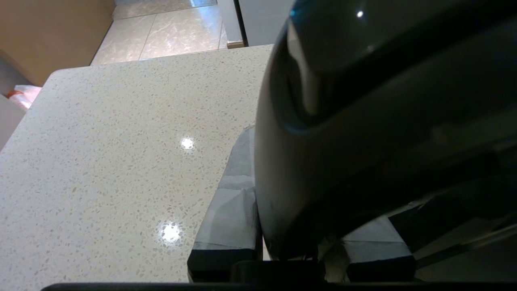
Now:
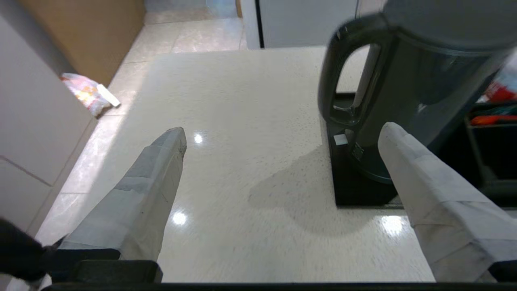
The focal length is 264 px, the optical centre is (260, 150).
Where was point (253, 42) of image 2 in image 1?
[233, 32]
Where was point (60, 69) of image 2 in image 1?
[12, 82]
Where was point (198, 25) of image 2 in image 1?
[173, 16]
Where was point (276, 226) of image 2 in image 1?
out of view
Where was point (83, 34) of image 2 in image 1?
[34, 38]
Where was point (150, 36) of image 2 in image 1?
[120, 34]
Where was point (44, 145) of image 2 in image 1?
out of view
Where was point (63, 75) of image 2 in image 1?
[15, 88]
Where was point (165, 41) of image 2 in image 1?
[137, 38]
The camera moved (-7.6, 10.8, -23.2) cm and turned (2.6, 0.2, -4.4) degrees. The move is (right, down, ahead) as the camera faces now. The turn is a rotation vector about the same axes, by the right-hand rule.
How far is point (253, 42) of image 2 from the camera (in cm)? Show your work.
Match in image 1: (233, 32)
Lens distortion: small
With the camera's turn undone = (233, 32) rotated by (-2.6, -0.2, 4.4) degrees = (241, 44)
Shift in x = 241 - 253 = -12 px
Pixels from centre = 241 - 260 = -19 px
Depth = (focal length * move right - pixels from centre * move ahead) / shift = (264 * (-7.6) - (-19) * (-23.2)) / (-12) = (-2006.4 - 440.8) / (-12) = -2447.2 / (-12) = 203.9 cm
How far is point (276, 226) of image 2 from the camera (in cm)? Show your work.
Match in image 1: out of view, so can't triangulate
Estimated depth ≈ 40.2 cm
